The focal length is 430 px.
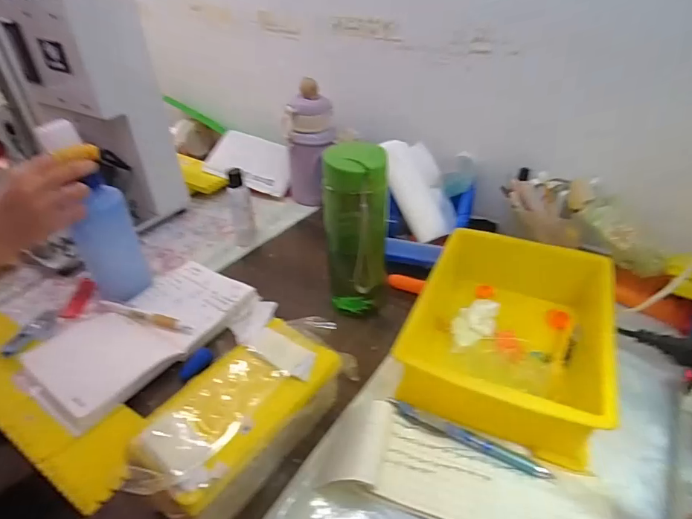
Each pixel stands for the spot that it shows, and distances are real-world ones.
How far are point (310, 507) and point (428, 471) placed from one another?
103mm

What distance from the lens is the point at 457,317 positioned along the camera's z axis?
0.49 meters

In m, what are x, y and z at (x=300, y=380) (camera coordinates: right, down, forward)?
(-0.036, 0.097, 0.347)

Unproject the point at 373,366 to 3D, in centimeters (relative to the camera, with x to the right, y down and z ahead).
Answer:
(3.0, 11.5, 46.5)

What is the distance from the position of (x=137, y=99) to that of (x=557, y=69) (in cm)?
57.0

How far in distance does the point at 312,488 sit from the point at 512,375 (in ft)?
0.68

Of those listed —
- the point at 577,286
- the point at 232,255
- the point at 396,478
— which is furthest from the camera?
the point at 232,255

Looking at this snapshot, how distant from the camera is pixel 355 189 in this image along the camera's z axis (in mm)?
437

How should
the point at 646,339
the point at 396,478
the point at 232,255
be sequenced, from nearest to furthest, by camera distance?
the point at 396,478, the point at 646,339, the point at 232,255

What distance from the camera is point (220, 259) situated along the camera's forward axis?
0.65 m

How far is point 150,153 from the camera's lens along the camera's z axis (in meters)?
0.67

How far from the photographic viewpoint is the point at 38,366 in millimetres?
458

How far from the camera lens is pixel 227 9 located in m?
0.80

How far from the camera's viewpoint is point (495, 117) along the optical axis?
23.76 inches

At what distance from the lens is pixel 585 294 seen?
0.49 m

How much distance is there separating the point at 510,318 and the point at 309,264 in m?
0.28

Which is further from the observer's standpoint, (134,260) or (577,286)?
(134,260)

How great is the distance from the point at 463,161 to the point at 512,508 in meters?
0.47

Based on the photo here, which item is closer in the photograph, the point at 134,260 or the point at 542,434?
the point at 542,434

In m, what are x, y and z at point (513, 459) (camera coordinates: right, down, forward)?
(0.142, 0.170, 0.369)

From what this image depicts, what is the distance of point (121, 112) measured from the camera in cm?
61.5

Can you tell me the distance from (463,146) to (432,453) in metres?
0.45

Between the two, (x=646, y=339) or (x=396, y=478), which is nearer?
(x=396, y=478)
